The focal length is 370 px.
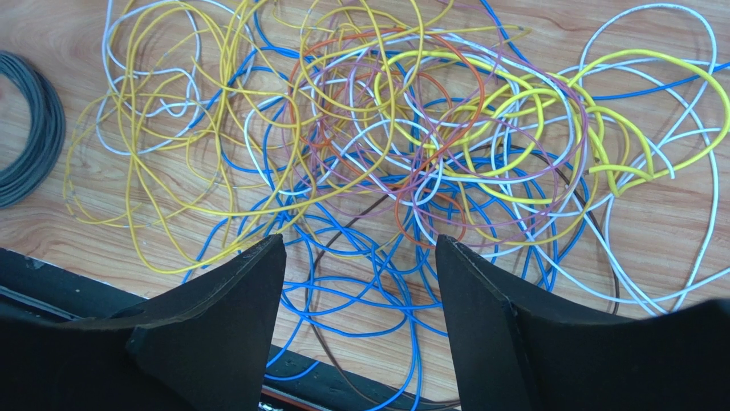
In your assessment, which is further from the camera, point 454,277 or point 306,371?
point 306,371

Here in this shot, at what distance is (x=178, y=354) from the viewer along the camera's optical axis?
0.216 ft

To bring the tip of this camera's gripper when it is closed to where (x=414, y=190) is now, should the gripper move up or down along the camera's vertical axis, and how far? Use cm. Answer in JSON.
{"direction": "up", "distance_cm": 2.5}

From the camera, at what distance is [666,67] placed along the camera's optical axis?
0.21m

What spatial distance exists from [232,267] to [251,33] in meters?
0.21

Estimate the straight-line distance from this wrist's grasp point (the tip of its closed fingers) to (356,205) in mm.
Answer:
93

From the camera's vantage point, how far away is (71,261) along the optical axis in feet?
0.90

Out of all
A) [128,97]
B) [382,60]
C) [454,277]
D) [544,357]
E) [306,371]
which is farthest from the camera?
[128,97]

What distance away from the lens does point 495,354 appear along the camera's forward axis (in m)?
0.08

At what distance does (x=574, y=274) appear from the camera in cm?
21.9

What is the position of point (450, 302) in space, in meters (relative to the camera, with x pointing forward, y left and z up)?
(0.124, -0.031, -0.033)

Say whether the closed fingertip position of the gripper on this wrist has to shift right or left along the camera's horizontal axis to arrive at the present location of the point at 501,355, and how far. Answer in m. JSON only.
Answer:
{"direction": "right", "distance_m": 0.031}

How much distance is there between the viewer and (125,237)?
0.27 meters

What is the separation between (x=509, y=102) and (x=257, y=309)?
0.528 feet

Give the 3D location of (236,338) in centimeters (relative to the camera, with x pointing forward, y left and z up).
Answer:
(9.5, 3.2, -3.5)

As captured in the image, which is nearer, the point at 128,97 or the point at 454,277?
the point at 454,277

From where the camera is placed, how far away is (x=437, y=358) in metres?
0.23

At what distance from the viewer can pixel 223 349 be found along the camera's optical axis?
8.6 cm

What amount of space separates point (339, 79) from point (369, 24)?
42 millimetres

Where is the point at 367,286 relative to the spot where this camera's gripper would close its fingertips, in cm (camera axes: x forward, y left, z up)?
(7.1, -0.5, -3.2)

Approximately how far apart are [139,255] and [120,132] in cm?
9.3

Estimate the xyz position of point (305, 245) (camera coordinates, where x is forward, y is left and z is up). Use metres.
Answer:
(0.241, 0.036, -0.027)

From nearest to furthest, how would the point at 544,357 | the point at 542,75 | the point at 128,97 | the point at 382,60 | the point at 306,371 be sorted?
the point at 544,357, the point at 542,75, the point at 382,60, the point at 306,371, the point at 128,97

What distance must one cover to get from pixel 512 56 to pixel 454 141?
67 millimetres

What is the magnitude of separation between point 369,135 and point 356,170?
0.02m

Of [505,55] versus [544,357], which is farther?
[505,55]

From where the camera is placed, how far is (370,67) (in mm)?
218
